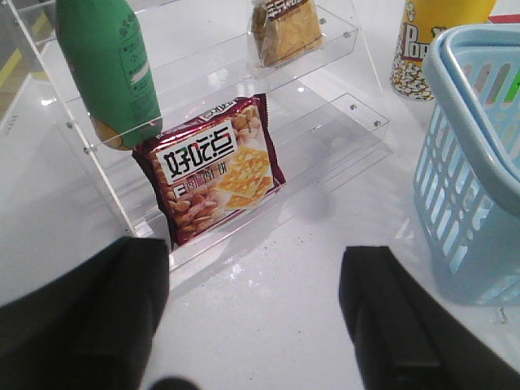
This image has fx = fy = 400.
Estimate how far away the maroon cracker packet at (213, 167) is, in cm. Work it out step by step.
Real size ≈ 13.6 cm
Edge pixels: (156, 196), (271, 140)
Size in pixels = √((271 - 156)² + (196 - 140)²) = 128 px
Distance from the camera = focal length × real size / size in pixels = 400 × 13.6 / 128 = 42.5 cm
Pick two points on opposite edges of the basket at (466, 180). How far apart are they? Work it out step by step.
Real size ≈ 25.9 cm
Edge pixels: (466, 26), (466, 302)
Size in pixels = 302 - 26 = 276 px
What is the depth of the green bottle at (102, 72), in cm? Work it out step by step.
Real size ≈ 6.2 cm
Edge pixels: (74, 79), (147, 61)
Size in pixels = √((147 - 74)² + (79 - 61)²) = 75 px
Distance from the camera = focal length × real size / size in pixels = 400 × 6.2 / 75 = 33.1 cm
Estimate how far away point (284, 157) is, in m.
0.526
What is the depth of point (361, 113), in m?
0.584
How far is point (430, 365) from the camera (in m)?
0.070
